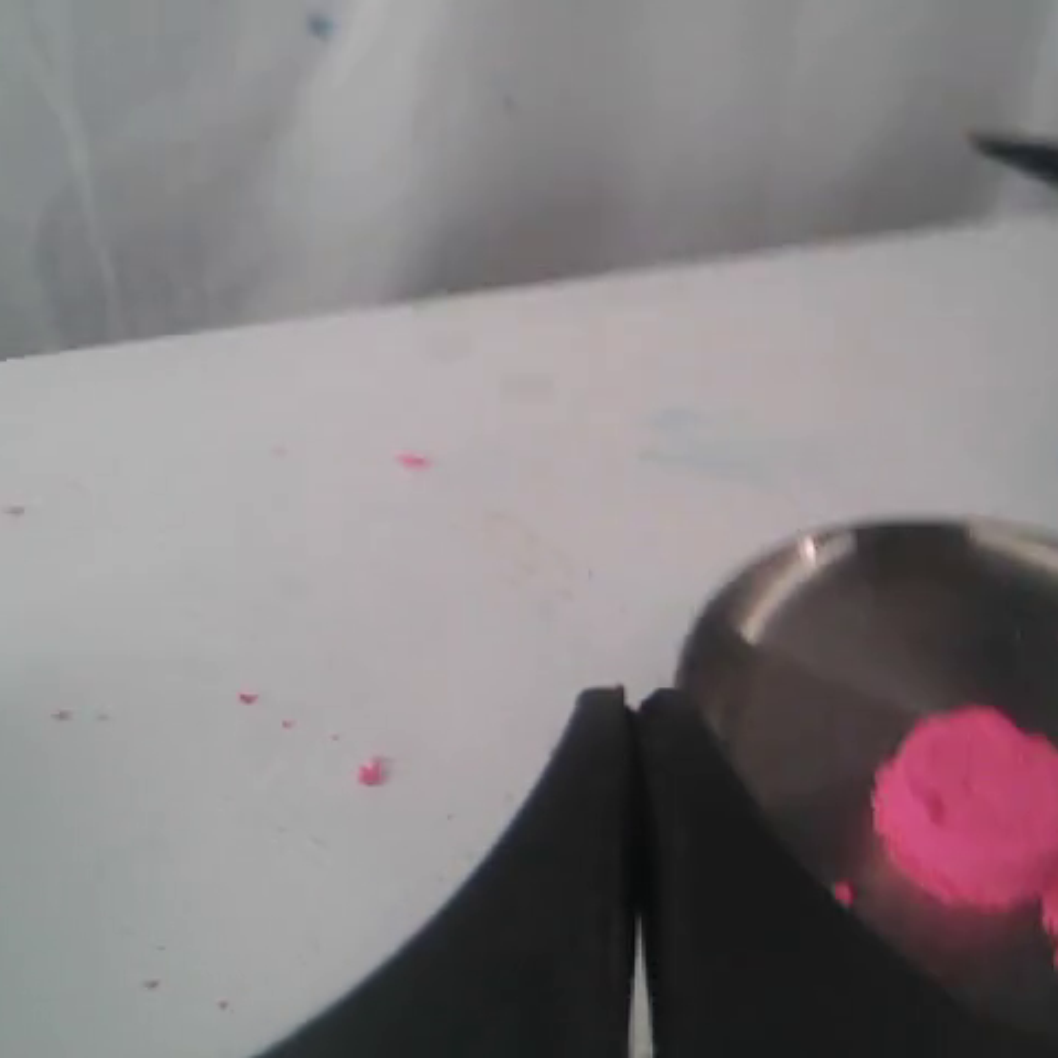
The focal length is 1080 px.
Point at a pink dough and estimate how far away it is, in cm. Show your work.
Location: (979, 803)
Edge pixels: (951, 904), (1049, 741)
Span in the image = √((1049 - 951)² + (904 - 741)²) = 190 px
Real span ≈ 6.8 cm
Distance = focal length × real span / span in the image = 1080 × 6.8 / 190 = 38.7 cm
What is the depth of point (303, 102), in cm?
63.1
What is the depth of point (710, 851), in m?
0.083
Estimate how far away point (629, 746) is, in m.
0.101
